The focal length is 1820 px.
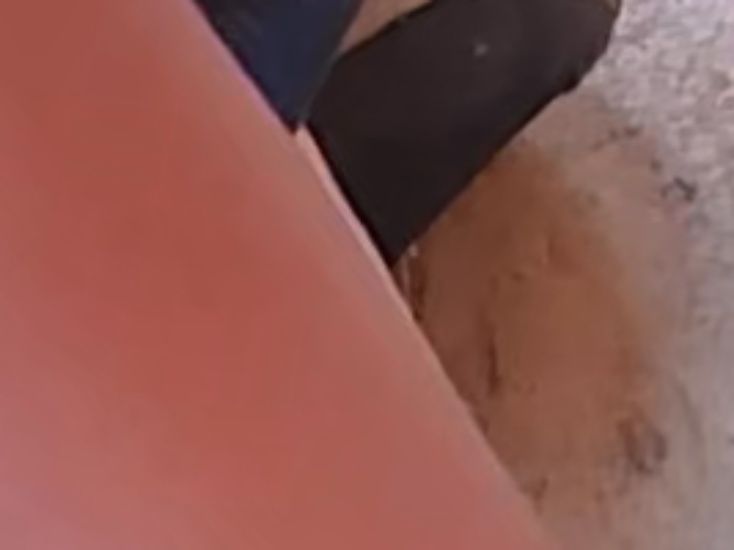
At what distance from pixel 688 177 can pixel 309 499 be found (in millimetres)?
250

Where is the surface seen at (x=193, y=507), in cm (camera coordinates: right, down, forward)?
(-1.5, 2.0, 16.1)

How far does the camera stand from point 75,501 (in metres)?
0.156

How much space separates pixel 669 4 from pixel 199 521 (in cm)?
28.9

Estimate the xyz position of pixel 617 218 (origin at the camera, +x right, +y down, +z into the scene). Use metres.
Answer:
(0.055, -0.012, 0.400)

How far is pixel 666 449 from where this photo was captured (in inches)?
14.74

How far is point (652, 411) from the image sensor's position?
380mm

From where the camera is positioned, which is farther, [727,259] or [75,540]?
[727,259]

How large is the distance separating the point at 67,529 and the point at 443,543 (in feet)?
0.127

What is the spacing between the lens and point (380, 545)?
0.568 ft

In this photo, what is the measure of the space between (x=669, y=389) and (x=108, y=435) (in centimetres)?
24.1

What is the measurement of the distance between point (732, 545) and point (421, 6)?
12.4 centimetres

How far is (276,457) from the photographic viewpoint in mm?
167

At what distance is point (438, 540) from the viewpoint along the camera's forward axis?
6.98 inches

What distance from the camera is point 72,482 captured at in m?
0.156

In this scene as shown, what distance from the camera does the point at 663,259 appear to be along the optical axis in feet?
1.295

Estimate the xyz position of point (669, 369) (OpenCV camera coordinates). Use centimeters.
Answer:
(6.4, 2.0, 38.3)

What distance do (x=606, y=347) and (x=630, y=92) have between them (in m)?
0.063

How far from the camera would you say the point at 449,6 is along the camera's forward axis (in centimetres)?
34.6
